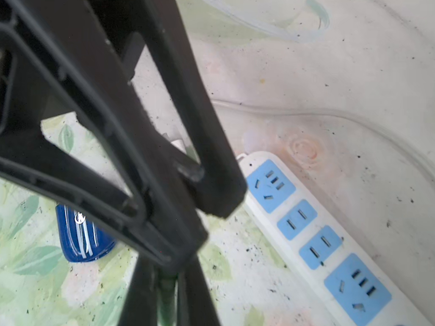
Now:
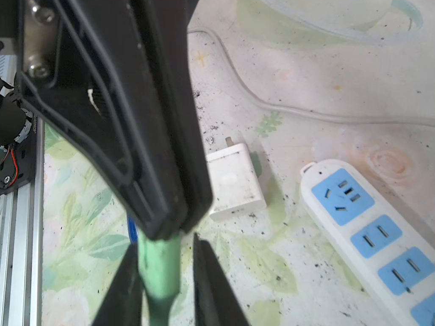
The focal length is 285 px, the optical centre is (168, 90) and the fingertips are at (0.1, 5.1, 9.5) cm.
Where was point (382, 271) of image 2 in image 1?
[302, 250]
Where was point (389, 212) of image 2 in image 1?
[307, 196]
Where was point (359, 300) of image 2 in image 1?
[282, 276]
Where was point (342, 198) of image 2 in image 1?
[269, 187]
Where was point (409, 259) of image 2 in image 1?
[323, 236]
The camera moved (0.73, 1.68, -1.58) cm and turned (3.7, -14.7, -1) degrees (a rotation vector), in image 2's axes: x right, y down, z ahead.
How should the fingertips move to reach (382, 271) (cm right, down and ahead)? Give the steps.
Same point in image 1: (302, 250)
Lens distortion: small
Corrected for the turn = (302, 250) rotated by (-3.7, 14.7, 1) degrees = (412, 312)
Parallax in y = 312 - 271 = 41 px
Pixels from centre = 312 - 90 = 222 px
Depth = (focal length * move down - pixels from centre * move ahead) / parallax = (285 * 1.68 - 222 * (-1.58)) / 41 = (478.8 - (-350.76)) / 41 = 829.56 / 41 = 20.2 cm
Right of the camera ≈ 15.2 cm
Down from the camera ≈ 12.0 cm
Offset = (right, down, depth) - fingertips = (15.2, 12.0, 20.2) - (0.1, 5.1, 9.5) = (15.1, 6.9, 10.7) cm
Between the fingers? no
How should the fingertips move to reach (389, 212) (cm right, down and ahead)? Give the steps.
Same point in image 1: (307, 196)
Lens distortion: small
Corrected for the turn = (307, 196) rotated by (-3.7, 14.7, 1) degrees = (417, 244)
Parallax in y = 244 - 212 = 32 px
Pixels from centre = 244 - 90 = 154 px
Depth = (focal length * move down - pixels from centre * move ahead) / parallax = (285 * 1.68 - 154 * (-1.58)) / 32 = (478.8 - (-243.32)) / 32 = 722.12 / 32 = 22.6 cm
Right of the camera ≈ 17.6 cm
Down from the camera ≈ 9.1 cm
Offset = (right, down, depth) - fingertips = (17.6, 9.1, 22.6) - (0.1, 5.1, 9.5) = (17.5, 4.0, 13.1) cm
Between the fingers? no
